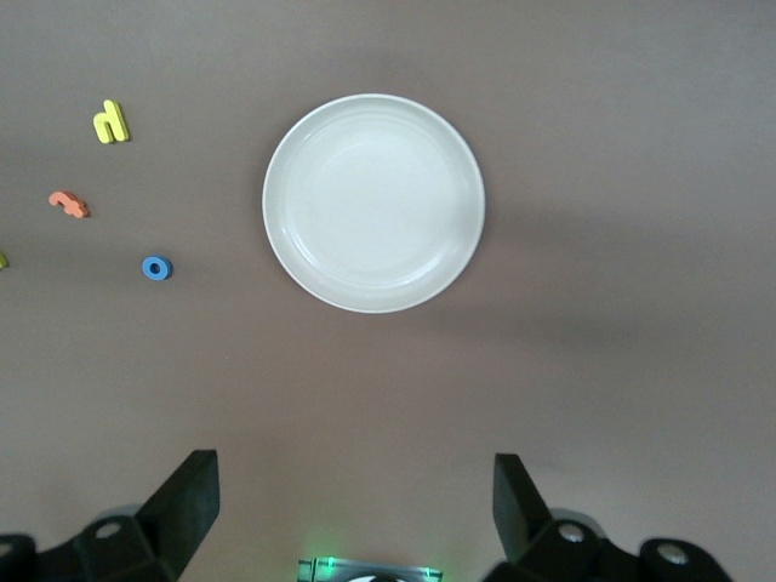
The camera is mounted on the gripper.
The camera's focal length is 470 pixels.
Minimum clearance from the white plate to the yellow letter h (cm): 12.8
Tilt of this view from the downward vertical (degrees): 22
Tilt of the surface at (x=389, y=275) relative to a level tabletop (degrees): 8
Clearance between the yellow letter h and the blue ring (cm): 10.7
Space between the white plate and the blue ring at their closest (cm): 11.2
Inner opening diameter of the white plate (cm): 18.6
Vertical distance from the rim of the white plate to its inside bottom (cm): 1.8
